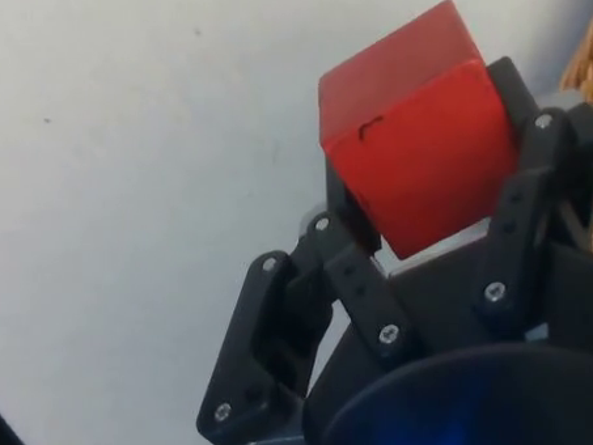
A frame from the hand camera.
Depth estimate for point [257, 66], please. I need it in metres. 0.454 metres
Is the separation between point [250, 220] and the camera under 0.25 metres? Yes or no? no
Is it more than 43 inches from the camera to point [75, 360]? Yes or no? no
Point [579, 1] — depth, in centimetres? 41.1 centimetres
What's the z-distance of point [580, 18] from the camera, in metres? 0.416 metres
